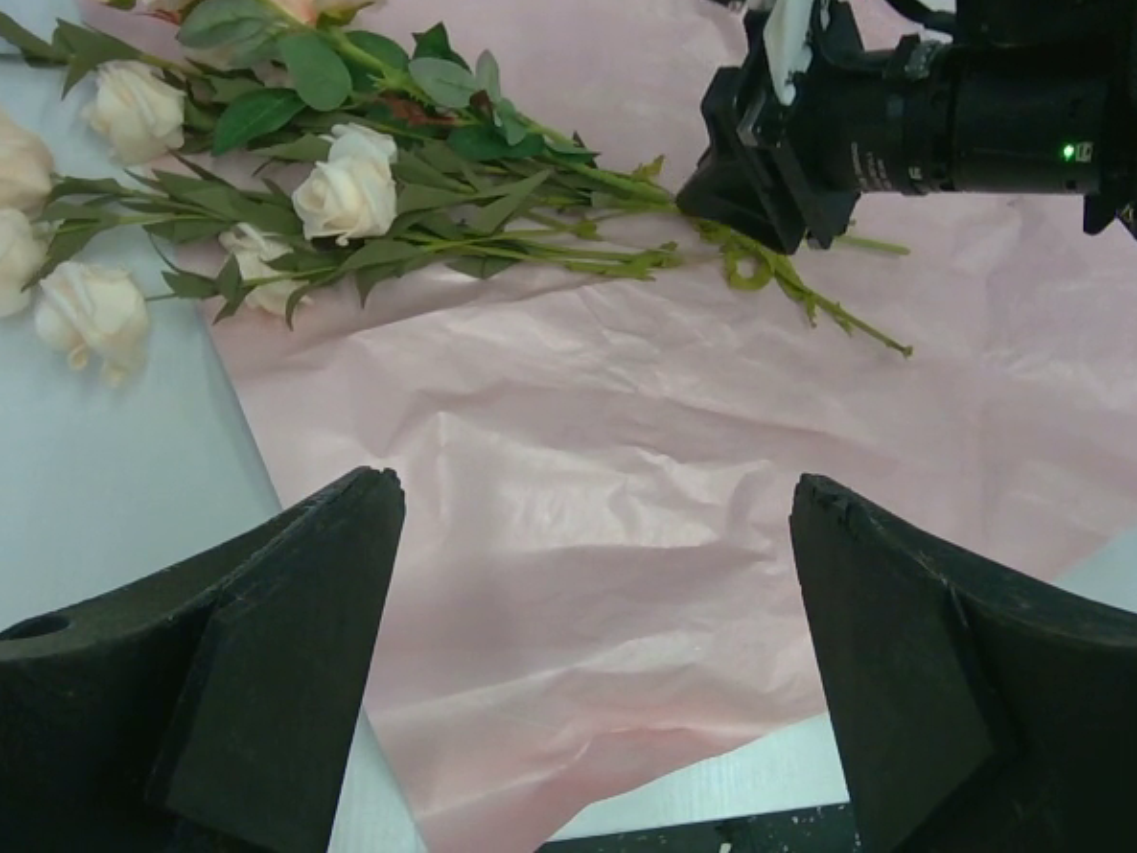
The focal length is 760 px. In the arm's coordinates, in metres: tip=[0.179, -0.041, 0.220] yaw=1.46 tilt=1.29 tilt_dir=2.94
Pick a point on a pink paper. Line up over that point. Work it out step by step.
Pink paper: at (601, 441)
Where the gripper would land: (467, 612)
Gap right in the image ≈ 0.061 m
Gap up in the image ≈ 0.084 m
Image right, in the arm's axes = (cos(yaw), sin(yaw)) = (cos(1.46), sin(1.46)) = (0.111, 0.994)
Image up, in the arm's axes = (-sin(yaw), cos(yaw)) = (-0.994, 0.111)
Move = gap right × image right + gap up × image up = 0.061 × (0.111, 0.994) + 0.084 × (-0.994, 0.111) = (-0.077, 0.070) m
Goal = tip + move = (0.179, -0.041) + (-0.077, 0.070) = (0.102, 0.029) m
Length of the move = √((-0.077)² + 0.070²) = 0.104 m
Lined up before the move (within 0.02 m)? 0.104 ≥ 0.02, so no
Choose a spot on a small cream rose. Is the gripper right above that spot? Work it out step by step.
Small cream rose: at (137, 110)
Where the gripper would land: (467, 612)
Gap right in the image ≈ -0.168 m
Gap up in the image ≈ 0.216 m
Image right, in the arm's axes = (cos(yaw), sin(yaw)) = (cos(1.46), sin(1.46)) = (0.111, 0.994)
Image up, in the arm's axes = (-sin(yaw), cos(yaw)) = (-0.994, 0.111)
Move = gap right × image right + gap up × image up = -0.168 × (0.111, 0.994) + 0.216 × (-0.994, 0.111) = (-0.233, -0.143) m
Goal = tip + move = (0.179, -0.041) + (-0.233, -0.143) = (-0.054, -0.184) m
Length of the move = √((-0.233)² + (-0.143)²) = 0.273 m
Lined up (within 0.02 m)? 0.273 ≥ 0.02, so no
